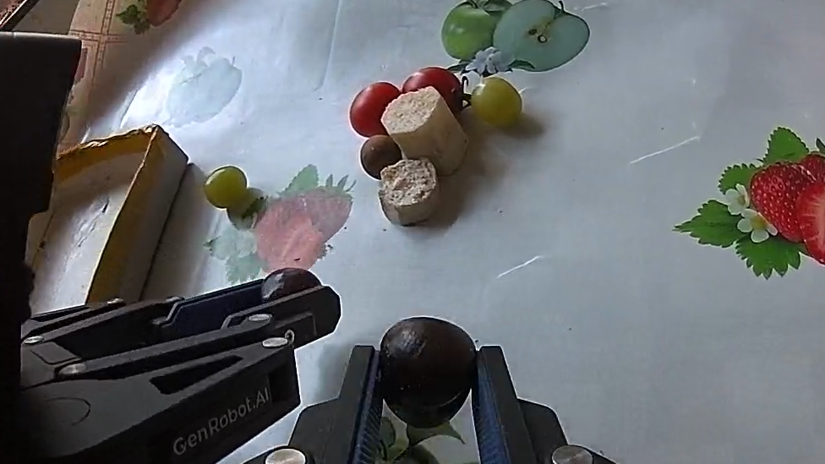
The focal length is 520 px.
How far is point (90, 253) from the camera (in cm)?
33.6
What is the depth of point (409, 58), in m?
0.32
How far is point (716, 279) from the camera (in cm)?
17.4
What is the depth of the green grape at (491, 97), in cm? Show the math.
Real span ≈ 2.6 cm
Edge pixels: (479, 84), (515, 121)
Span in pixels = √((515 − 479)² + (121 − 84)²) = 52 px
Distance = focal length × real span ÷ span in pixels = 520 × 2.6 ÷ 52 = 26.0 cm
